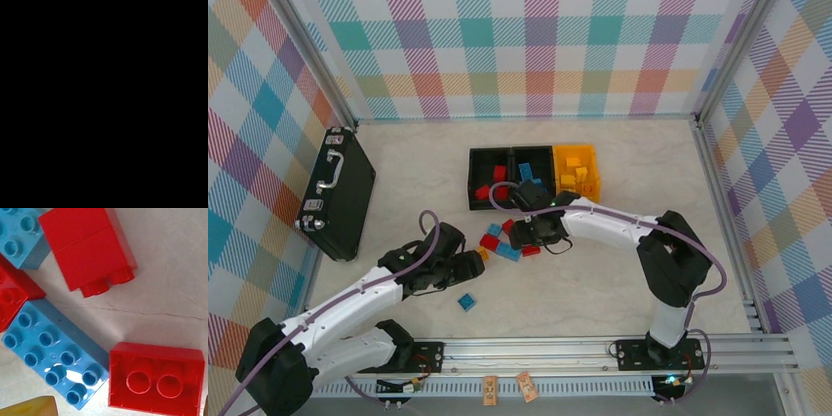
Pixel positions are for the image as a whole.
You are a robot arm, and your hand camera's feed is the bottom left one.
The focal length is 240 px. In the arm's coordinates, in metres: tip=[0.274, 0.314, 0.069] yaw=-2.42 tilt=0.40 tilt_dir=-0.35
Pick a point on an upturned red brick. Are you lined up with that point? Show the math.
Upturned red brick: pixel (156, 380)
Spot straight below the gripper: (142, 377)
Offset right in the picture ≈ 0.008 m
Offset up in the picture ≈ -0.002 m
Picture right, in the arm's axes = (cos(yaw), sin(yaw)) = (cos(-2.42), sin(-2.42)) = (-0.751, -0.661)
Picture up, in the arm's axes = (-sin(yaw), cos(yaw)) = (0.661, -0.751)
Move = offset right · picture right + offset up · picture up = 0.008 · (-0.751, -0.661) + (-0.002) · (0.661, -0.751) = (-0.007, -0.004) m
Target = tip + move = (0.274, 0.314) + (-0.007, -0.004) = (0.267, 0.310) m
Distance to move = √((-0.007)² + (-0.004)²) = 0.008 m
Lined up (within 0.02 m)? 0.008 < 0.02, so yes
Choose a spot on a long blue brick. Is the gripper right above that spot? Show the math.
Long blue brick: pixel (55, 350)
Spot straight below the gripper: (142, 377)
Offset right in the picture ≈ -0.050 m
Offset up in the picture ≈ 0.012 m
Picture right, in the arm's axes = (cos(yaw), sin(yaw)) = (cos(-2.42), sin(-2.42)) = (-0.751, -0.661)
Picture up, in the arm's axes = (-sin(yaw), cos(yaw)) = (0.661, -0.751)
Move = offset right · picture right + offset up · picture up = -0.050 · (-0.751, -0.661) + 0.012 · (0.661, -0.751) = (0.045, 0.024) m
Target = tip + move = (0.274, 0.314) + (0.045, 0.024) = (0.319, 0.338) m
Distance to move = √(0.045² + 0.024²) = 0.051 m
Lined up (within 0.02 m)? 0.051 ≥ 0.02, so no
